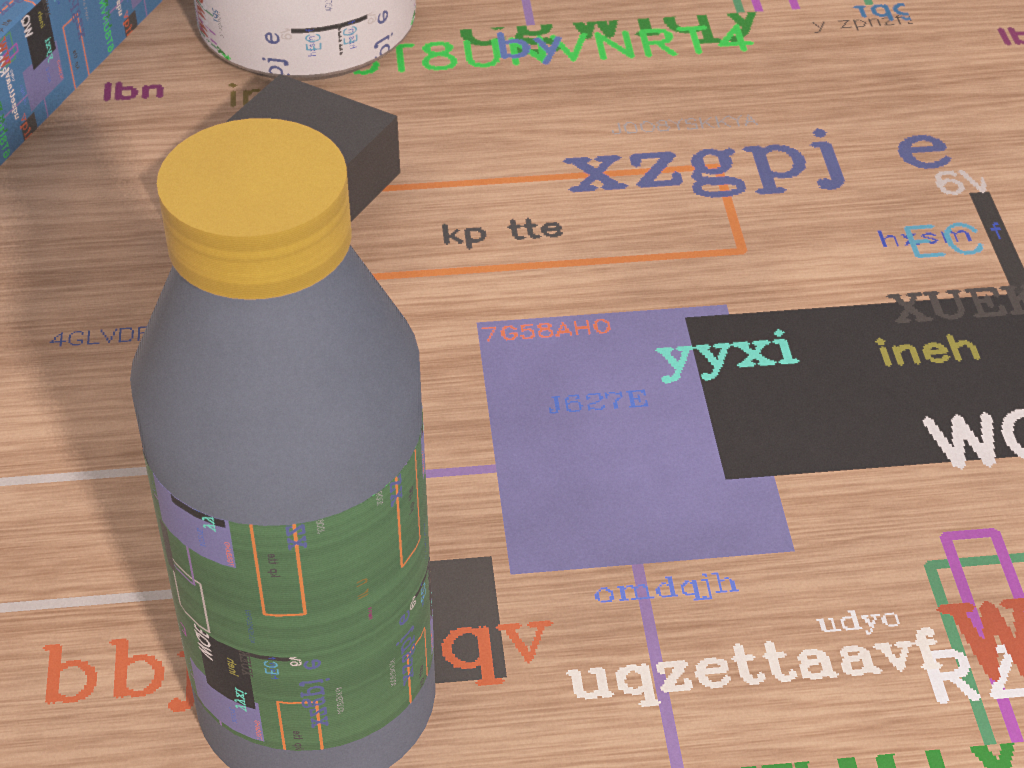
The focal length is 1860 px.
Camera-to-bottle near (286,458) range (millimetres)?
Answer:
307 mm.
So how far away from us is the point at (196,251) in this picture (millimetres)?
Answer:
290 mm.
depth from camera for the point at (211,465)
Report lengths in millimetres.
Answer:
309 mm.
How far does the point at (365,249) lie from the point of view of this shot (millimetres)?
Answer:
494 mm.
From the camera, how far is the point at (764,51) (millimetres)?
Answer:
558 mm.
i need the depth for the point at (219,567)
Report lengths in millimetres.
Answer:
328 mm.
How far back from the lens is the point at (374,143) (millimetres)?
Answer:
497 mm.
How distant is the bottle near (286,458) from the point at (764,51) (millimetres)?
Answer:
297 mm.
